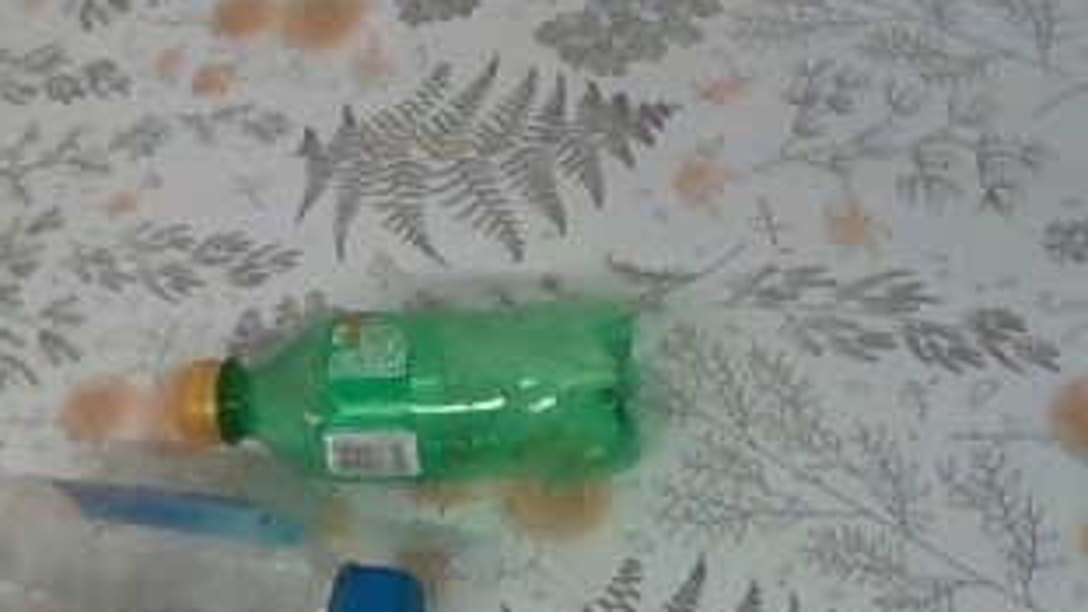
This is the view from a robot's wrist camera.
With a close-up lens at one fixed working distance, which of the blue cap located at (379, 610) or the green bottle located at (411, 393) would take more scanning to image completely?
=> the green bottle
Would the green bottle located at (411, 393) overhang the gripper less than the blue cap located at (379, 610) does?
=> no
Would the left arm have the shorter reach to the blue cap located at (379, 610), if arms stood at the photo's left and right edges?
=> yes
